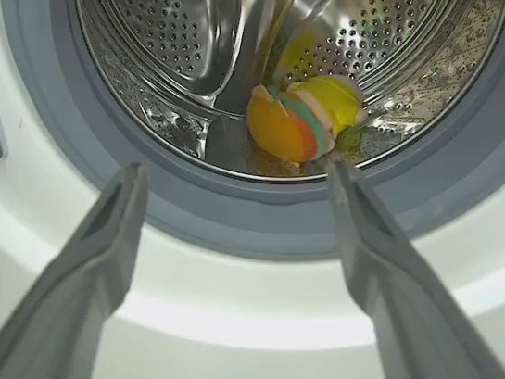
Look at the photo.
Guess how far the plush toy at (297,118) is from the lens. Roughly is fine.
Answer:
The depth is 23in.
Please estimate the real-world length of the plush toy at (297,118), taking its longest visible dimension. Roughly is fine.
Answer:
It's about 6in long.
